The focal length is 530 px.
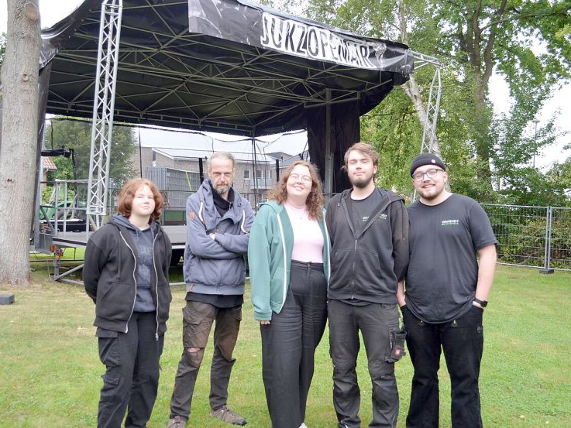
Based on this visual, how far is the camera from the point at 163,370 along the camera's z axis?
4.08 m

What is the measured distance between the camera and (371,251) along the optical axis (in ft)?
9.01

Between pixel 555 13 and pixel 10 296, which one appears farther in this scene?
pixel 555 13

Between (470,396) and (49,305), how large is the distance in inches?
202

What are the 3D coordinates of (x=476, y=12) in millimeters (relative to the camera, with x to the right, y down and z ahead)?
(5839, -6171, 16206)

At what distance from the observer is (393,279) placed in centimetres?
279

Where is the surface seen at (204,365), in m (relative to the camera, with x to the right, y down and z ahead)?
(-0.65, 1.21, 4.24)

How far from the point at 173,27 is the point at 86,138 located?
3.68 meters

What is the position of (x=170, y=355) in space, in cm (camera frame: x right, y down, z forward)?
(-97, 119, 447)

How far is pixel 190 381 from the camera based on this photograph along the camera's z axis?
304cm

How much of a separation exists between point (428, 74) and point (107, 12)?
34.4ft

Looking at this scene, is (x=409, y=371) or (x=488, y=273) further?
(x=409, y=371)

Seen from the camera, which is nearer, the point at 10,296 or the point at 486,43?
the point at 10,296

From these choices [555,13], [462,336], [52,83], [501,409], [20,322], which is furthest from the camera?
[555,13]

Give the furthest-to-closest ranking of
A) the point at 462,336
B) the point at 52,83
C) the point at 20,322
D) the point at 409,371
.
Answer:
1. the point at 52,83
2. the point at 20,322
3. the point at 409,371
4. the point at 462,336

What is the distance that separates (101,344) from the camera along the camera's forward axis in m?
2.65

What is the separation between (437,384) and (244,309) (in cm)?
377

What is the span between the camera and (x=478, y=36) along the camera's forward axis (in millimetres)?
16657

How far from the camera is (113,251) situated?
2663 mm

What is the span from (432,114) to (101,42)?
9873 millimetres

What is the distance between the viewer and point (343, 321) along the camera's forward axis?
9.17 feet

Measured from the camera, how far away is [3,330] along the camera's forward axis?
4.96 metres

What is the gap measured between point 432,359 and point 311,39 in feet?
16.5
